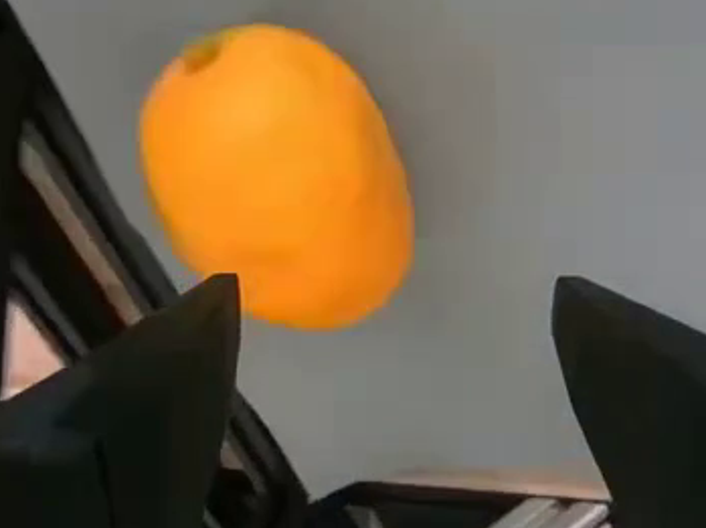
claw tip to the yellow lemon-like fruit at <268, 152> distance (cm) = 4.0
